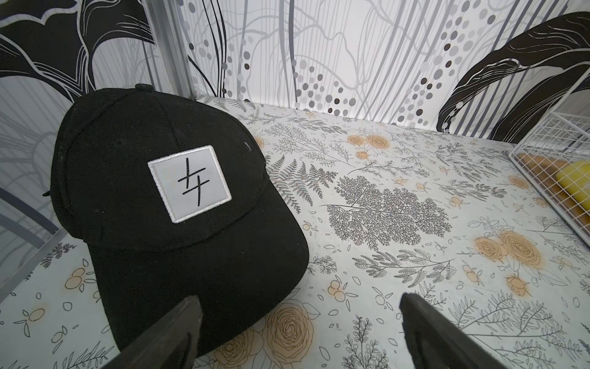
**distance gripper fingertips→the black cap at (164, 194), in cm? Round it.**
13 centimeters

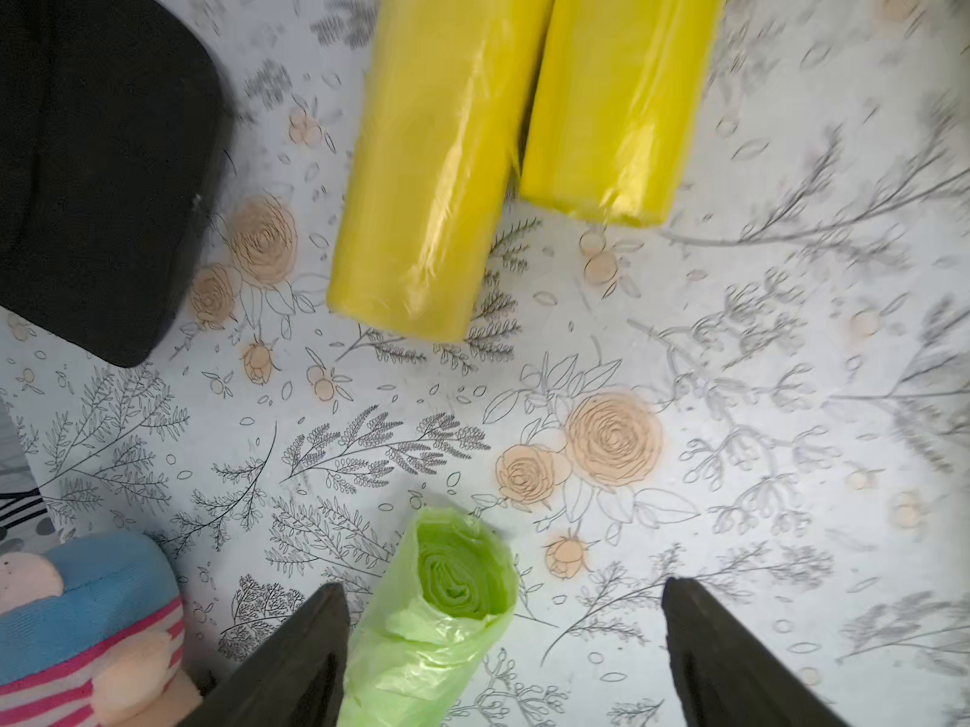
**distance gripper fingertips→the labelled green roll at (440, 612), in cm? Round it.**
6 centimeters

